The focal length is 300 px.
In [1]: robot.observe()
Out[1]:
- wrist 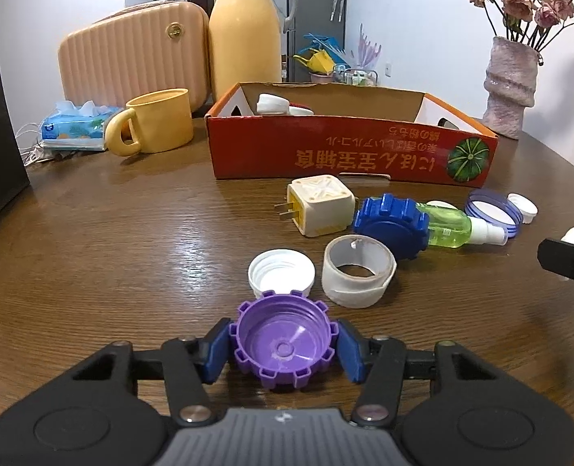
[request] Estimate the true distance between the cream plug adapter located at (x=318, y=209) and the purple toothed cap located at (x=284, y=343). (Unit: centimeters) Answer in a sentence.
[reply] The actual distance between the cream plug adapter located at (x=318, y=209) and the purple toothed cap located at (x=284, y=343) is close to 11.0 cm.
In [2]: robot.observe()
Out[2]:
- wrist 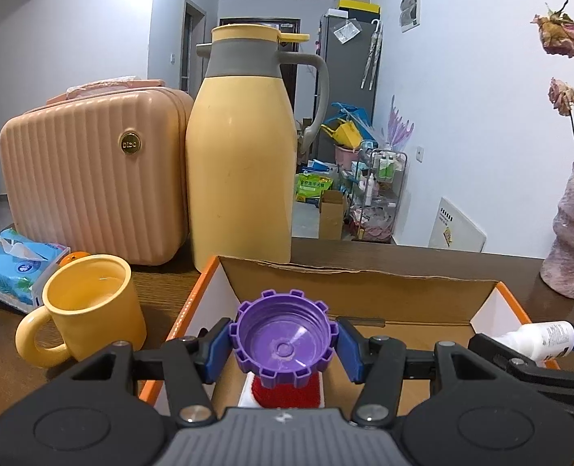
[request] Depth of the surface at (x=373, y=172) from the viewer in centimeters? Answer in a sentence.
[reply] Along the camera's viewing axis, the surface at (x=373, y=172) is 186.0 cm out.
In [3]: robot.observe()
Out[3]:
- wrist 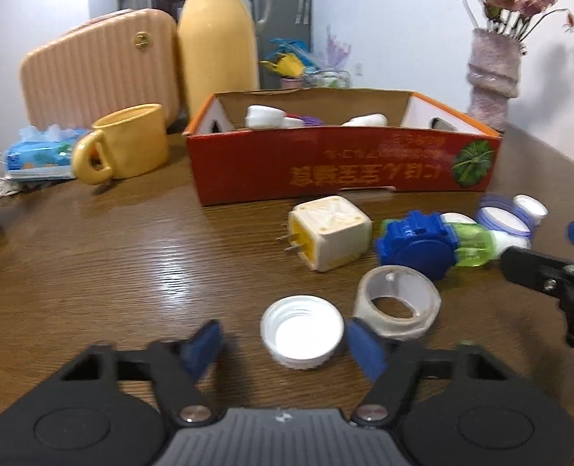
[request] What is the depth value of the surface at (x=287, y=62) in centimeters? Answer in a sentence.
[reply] In this image, the depth of the surface at (x=287, y=62) is roughly 233.0 cm.
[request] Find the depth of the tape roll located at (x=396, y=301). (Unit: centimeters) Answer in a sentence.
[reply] Relative to the camera, the tape roll located at (x=396, y=301) sits at a depth of 17.9 cm.
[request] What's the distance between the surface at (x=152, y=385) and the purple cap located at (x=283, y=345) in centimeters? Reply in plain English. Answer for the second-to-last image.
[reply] Straight-line distance, the surface at (x=152, y=385) to the purple cap located at (x=283, y=345): 9.0 cm.
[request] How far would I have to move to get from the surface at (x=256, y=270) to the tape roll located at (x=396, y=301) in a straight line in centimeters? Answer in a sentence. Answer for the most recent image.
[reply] A straight line from the surface at (x=256, y=270) to the tape roll located at (x=396, y=301) would be 9.6 cm long.
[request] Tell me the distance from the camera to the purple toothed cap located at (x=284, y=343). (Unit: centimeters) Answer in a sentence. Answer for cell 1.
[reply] Looking through the camera, the purple toothed cap located at (x=284, y=343) is about 14.4 cm away.
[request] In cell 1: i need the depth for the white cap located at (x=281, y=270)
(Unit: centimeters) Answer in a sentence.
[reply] The camera sees the white cap located at (x=281, y=270) at a depth of 18.6 cm.
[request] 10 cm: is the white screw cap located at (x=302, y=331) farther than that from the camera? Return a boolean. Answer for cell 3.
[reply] True
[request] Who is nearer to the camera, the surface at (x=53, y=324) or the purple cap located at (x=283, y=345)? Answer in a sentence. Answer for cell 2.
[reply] Comparing the surface at (x=53, y=324) with the purple cap located at (x=283, y=345), the nearer to the camera is the purple cap located at (x=283, y=345).
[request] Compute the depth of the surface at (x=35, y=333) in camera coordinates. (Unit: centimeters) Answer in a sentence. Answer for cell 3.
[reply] The camera is separated from the surface at (x=35, y=333) by 15.4 cm.
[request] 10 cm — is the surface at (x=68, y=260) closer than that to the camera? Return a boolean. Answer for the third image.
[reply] False
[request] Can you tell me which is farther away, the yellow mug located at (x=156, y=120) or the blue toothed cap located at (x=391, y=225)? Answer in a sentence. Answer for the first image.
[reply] Of the yellow mug located at (x=156, y=120) and the blue toothed cap located at (x=391, y=225), the one with the larger depth is the yellow mug.
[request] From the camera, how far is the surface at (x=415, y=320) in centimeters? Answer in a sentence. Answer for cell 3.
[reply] The surface at (x=415, y=320) has a depth from the camera of 13.8 cm.
